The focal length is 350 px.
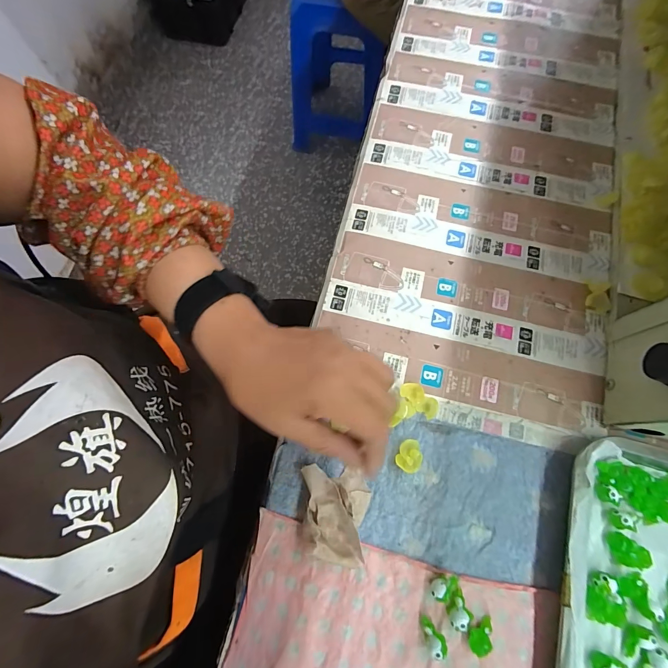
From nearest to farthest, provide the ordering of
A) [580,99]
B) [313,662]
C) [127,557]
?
[127,557] < [313,662] < [580,99]

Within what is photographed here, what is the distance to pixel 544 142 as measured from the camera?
16.65 inches

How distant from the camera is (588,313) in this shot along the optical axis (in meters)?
0.355

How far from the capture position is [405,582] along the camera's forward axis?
287 mm

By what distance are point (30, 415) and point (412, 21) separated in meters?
0.635

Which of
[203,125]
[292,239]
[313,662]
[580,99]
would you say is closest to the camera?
[313,662]

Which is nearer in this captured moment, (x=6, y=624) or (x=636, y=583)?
(x=6, y=624)

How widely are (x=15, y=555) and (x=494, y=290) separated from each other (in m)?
0.412

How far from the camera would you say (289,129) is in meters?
1.392

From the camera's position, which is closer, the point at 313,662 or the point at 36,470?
the point at 36,470

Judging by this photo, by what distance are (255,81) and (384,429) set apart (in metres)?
1.754

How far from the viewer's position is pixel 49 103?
23.9 centimetres

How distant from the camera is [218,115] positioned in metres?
1.441

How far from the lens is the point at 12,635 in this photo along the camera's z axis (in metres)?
0.172

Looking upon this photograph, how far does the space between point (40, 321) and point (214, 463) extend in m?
0.204

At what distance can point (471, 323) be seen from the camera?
35.1cm

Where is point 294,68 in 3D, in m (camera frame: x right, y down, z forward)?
(-0.126, -0.849, 1.114)

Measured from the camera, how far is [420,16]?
19.50 inches

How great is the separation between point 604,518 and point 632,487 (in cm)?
3.6

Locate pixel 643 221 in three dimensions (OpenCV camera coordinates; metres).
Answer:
(0.319, -0.116, 0.358)

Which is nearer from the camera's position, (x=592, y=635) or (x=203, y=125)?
(x=592, y=635)

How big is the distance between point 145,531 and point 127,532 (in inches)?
0.45

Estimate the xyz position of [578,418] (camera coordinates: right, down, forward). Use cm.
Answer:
(22.9, 7.9, 32.5)
